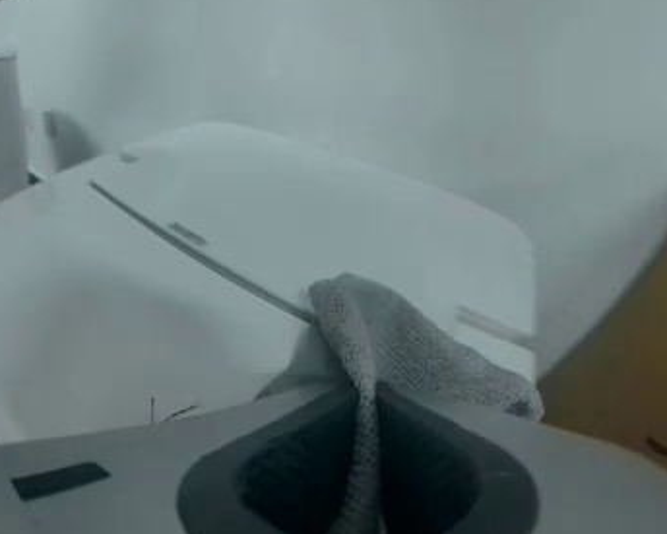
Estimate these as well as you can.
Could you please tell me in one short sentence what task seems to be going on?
The gripper seems to be wiping a smooth white surface with a grey cloth.

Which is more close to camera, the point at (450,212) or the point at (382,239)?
point at (382,239)

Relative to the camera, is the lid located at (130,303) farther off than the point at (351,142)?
No

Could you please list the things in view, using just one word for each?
Cloth, gripper, lid, wall

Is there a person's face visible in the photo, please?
No, there isn't.

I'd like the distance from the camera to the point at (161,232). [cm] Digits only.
18.6

